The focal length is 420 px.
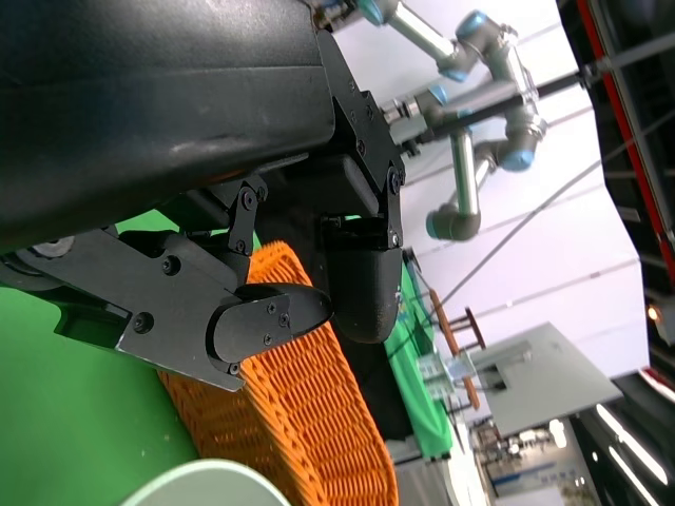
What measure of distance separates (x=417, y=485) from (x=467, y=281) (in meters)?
1.189

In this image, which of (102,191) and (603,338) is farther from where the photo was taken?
(603,338)

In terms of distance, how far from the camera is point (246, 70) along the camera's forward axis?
2.80 inches

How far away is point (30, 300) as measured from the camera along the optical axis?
22.5 centimetres

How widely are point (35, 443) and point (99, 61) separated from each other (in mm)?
224

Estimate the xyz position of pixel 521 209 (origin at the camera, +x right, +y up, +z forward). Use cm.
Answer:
(83.7, 21.0, 195.6)

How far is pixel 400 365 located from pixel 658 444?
4.878m

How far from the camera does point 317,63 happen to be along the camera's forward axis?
0.292ft

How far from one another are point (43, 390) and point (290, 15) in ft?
0.754

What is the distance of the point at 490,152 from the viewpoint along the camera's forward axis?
1.619 m

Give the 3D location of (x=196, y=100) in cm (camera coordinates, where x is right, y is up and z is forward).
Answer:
(-2.3, 2.3, 6.3)

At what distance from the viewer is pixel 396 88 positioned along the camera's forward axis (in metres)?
1.802

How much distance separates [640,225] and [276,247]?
448.2 centimetres

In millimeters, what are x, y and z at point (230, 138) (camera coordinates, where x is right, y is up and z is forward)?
(-19, 19, 68)

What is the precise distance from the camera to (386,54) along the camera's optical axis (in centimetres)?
176.7

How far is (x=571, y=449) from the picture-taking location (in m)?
4.126

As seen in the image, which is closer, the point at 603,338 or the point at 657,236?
the point at 603,338

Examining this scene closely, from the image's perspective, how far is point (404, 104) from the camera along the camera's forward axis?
136.5cm

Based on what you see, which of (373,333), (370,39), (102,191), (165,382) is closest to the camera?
(102,191)

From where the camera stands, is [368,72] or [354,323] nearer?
[354,323]

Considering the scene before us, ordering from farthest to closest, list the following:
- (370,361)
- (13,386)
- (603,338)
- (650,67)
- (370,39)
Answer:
(650,67) → (603,338) → (370,39) → (370,361) → (13,386)

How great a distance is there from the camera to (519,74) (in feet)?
4.976

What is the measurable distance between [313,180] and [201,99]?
49 millimetres
